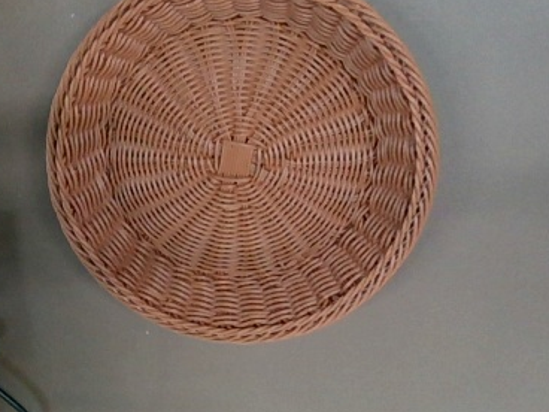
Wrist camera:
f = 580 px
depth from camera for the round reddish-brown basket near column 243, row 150 47.1 centimeters.
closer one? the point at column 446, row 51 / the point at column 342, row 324 The point at column 446, row 51.
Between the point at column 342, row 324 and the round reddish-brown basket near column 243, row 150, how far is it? 18.8 centimeters.
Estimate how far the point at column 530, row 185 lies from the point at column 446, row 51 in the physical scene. 13.2 centimeters.
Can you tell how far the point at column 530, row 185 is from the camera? 50.2 centimeters.
